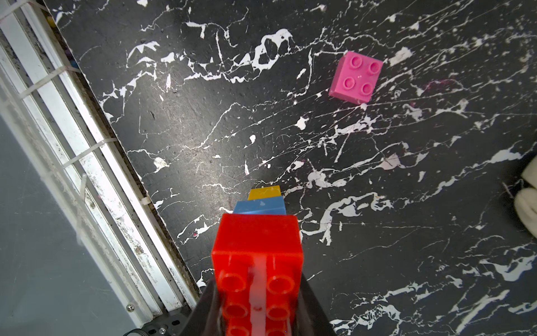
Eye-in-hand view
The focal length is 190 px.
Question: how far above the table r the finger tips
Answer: The tips are 11.5 cm up.

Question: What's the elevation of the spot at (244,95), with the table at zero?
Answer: Its height is 0.0 cm.

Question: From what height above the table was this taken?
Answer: It's 19.7 cm up.

